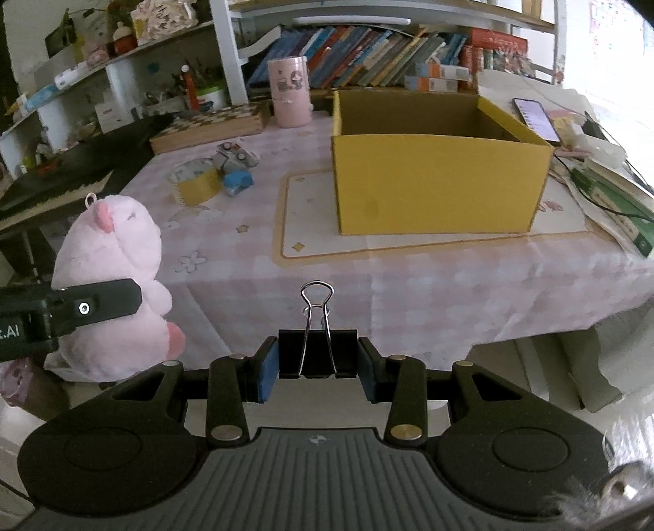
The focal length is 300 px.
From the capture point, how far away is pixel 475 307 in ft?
1.107

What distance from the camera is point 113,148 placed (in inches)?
26.27

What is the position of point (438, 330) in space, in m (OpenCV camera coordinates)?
(0.160, 0.078, 0.370)

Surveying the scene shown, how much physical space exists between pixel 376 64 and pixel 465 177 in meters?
0.646

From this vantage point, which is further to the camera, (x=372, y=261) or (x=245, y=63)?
(x=245, y=63)

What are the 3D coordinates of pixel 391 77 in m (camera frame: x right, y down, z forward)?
(0.217, -0.548, 0.721)

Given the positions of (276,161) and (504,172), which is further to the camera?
(276,161)

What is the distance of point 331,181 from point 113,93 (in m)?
0.839

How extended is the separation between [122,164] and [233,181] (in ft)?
1.330

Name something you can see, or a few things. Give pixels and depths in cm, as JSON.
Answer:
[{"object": "pink cup", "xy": [290, 92], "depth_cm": 57.7}, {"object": "pink checked tablecloth", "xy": [229, 262], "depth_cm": 33.4}, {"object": "black binder clip", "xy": [317, 353], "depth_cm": 12.5}, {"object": "open yellow box", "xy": [437, 180], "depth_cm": 27.7}, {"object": "phone", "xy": [536, 119], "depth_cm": 47.5}, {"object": "checkered board", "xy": [213, 125], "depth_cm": 61.3}]

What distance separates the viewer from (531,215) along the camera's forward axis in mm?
293

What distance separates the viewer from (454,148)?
9.83 inches

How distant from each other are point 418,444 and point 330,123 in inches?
26.96

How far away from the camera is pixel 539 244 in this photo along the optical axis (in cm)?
29.9

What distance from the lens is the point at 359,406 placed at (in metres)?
0.906

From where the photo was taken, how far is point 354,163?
274mm

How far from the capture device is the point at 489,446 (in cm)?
4.7

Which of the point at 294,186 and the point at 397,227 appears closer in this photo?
the point at 397,227
